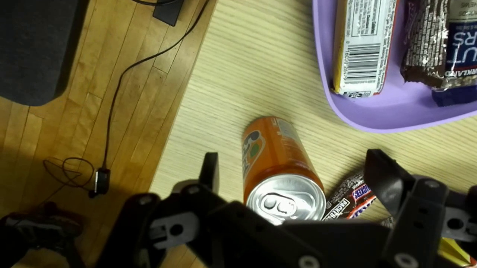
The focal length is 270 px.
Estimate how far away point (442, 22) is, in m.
0.201
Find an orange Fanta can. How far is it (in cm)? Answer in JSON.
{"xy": [275, 149], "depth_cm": 20.2}
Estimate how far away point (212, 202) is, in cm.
10.5
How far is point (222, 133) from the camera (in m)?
0.275
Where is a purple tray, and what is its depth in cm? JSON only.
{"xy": [387, 119], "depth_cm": 25.2}
